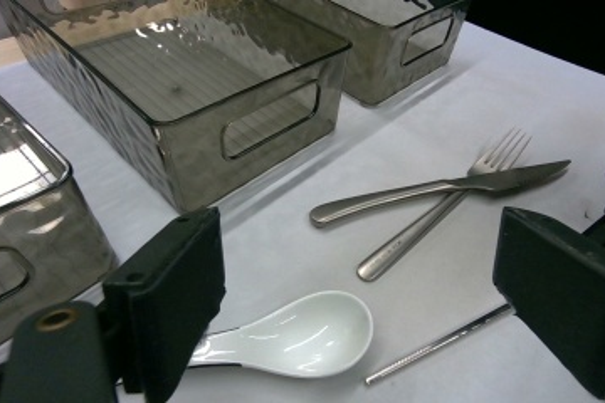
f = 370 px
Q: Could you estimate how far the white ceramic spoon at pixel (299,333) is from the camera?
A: about 19.2 cm
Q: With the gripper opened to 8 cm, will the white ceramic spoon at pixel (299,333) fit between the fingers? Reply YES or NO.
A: YES
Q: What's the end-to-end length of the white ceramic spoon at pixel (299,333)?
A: about 7.7 cm
